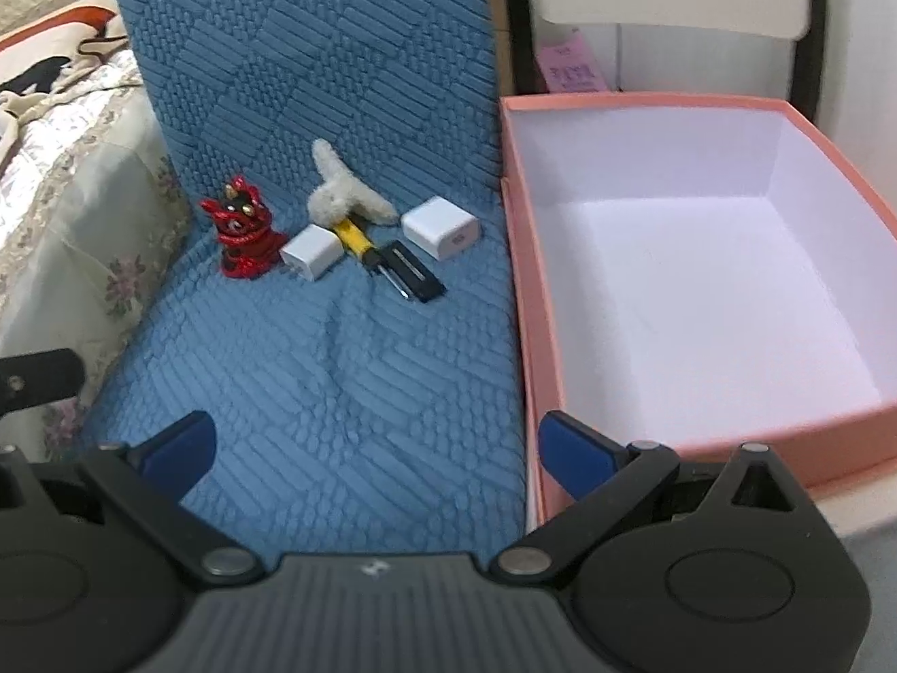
will need to grip the white charger @ (436, 225), how wide is it
In cm, please. A rough figure will do.
=> 6
Of the two, the blue quilted chair cover and the red figurine, which one is farther back?
=> red figurine
